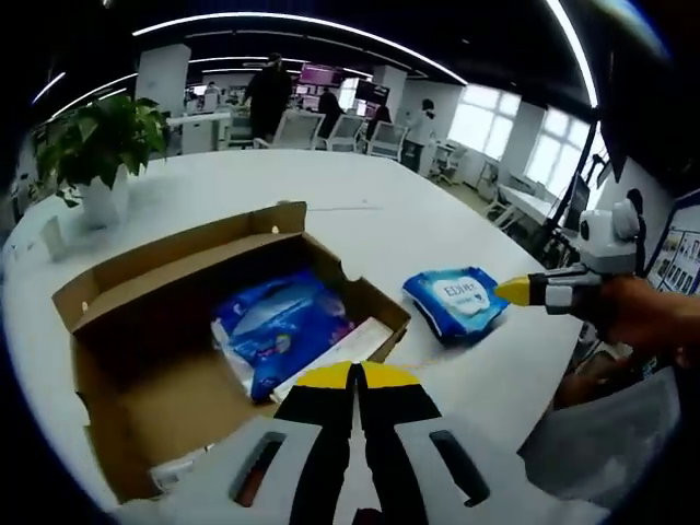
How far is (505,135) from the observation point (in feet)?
12.242

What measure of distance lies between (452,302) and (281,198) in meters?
0.430

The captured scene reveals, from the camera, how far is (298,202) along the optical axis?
26.8 cm

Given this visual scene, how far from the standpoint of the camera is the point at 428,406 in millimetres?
64

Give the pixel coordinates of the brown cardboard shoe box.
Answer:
(142, 339)

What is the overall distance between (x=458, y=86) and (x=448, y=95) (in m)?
0.394

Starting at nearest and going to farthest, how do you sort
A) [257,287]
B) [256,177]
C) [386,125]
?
[257,287] → [256,177] → [386,125]

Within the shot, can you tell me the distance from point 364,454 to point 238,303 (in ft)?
0.614

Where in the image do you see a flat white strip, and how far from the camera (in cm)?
(328,357), 17.1 cm

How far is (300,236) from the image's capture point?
0.833 feet

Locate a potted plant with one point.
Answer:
[100,147]

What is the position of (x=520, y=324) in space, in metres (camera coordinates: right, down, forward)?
(0.298, 0.117, 0.339)

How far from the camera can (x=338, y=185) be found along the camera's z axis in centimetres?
65.5

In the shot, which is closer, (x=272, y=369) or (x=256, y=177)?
(x=272, y=369)

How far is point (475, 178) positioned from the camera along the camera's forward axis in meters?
4.370

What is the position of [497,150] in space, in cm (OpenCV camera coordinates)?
(304.5, -242.1, 399.4)

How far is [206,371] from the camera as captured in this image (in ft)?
0.588

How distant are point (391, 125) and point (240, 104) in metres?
2.043

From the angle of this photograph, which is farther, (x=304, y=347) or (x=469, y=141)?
(x=469, y=141)

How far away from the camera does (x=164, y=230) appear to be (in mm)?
329
